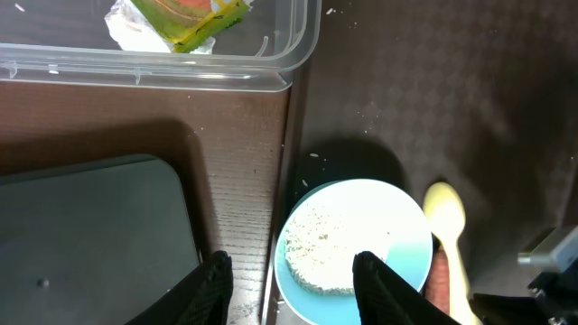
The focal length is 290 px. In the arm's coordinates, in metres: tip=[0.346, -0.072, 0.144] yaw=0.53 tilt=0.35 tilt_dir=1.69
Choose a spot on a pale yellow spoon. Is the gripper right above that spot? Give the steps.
Pale yellow spoon: pixel (442, 202)
Going straight down, the gripper lands at: (262, 179)
Offset right in the picture: about 0.163 m
Offset up in the picture: about -0.024 m
Picture right, in the arm's axes = (cos(yaw), sin(yaw)) = (cos(0.53), sin(0.53)) = (0.863, 0.506)
Picture up, in the arm's axes = (-sin(yaw), cos(yaw)) = (-0.506, 0.863)
Move = offset right * picture right + offset up * picture up = 0.163 * (0.863, 0.506) + (-0.024) * (-0.506, 0.863) = (0.153, 0.062) m
Target = tip + move = (0.346, -0.072) + (0.153, 0.062) = (0.499, -0.010) m
Length of the move = sqrt(0.153^2 + 0.062^2) = 0.165 m
Lined up (within 0.02 m)? 0.165 >= 0.02, so no
